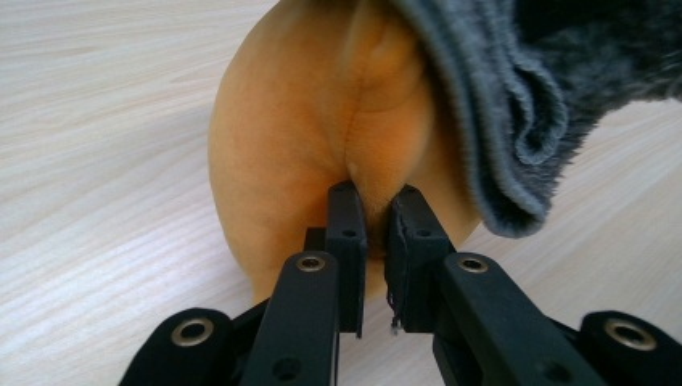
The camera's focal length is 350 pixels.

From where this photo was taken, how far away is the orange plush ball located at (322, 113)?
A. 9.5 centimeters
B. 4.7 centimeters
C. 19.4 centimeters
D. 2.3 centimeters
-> A
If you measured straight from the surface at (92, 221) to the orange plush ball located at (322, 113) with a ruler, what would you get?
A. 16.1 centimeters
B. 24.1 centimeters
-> A
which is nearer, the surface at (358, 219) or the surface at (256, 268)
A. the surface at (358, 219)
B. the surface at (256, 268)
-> A
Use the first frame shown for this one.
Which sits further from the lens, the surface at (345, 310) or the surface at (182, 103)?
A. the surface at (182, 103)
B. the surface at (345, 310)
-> A
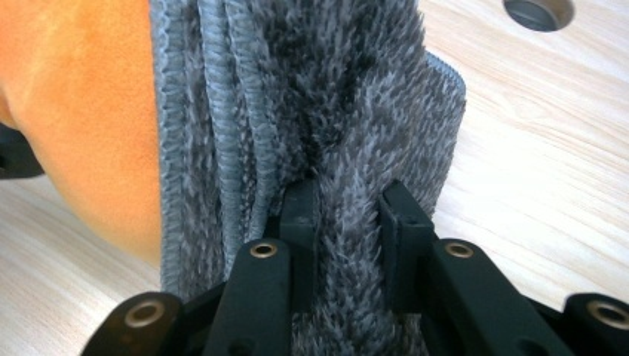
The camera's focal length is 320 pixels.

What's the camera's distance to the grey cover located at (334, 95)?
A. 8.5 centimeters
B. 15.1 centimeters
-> A
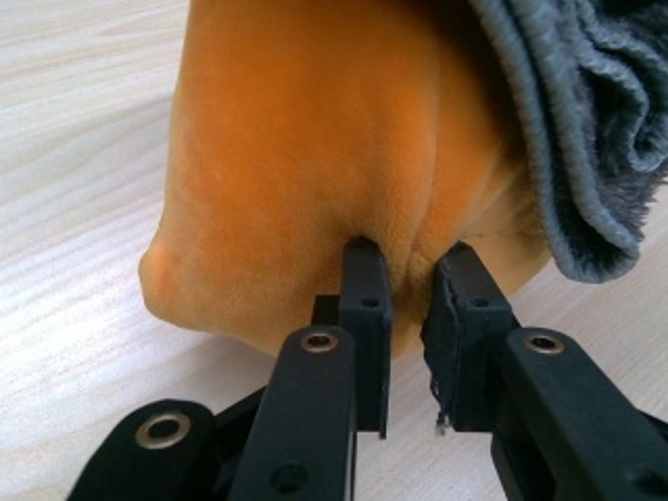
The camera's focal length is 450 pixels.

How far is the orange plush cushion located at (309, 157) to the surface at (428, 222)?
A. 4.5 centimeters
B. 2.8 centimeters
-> B
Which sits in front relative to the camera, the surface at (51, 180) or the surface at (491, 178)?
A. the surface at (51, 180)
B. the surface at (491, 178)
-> B
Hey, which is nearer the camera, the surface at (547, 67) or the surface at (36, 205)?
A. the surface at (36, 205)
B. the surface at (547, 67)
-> B
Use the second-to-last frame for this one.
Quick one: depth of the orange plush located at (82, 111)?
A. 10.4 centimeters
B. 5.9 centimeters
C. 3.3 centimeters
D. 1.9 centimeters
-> A
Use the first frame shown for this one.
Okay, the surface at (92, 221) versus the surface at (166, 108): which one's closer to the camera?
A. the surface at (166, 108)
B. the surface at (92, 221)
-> B
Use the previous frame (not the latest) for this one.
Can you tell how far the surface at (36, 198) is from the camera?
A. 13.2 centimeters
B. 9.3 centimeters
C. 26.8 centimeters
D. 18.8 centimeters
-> D
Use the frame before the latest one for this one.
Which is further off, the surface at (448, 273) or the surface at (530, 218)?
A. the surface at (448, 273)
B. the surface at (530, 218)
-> B
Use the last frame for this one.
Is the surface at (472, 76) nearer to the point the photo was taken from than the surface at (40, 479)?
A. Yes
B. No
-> A
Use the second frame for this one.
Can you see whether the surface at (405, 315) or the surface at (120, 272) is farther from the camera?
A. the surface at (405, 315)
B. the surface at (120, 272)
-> B
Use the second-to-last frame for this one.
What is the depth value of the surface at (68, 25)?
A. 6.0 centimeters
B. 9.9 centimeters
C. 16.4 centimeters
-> B
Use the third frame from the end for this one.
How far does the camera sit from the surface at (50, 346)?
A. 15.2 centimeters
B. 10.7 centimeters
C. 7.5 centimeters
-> A
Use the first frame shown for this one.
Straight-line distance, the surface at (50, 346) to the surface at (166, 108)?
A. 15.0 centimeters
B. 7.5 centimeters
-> A
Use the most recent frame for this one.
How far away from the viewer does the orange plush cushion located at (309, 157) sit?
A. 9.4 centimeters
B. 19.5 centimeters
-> A
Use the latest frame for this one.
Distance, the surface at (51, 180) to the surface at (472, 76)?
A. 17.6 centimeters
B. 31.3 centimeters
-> A
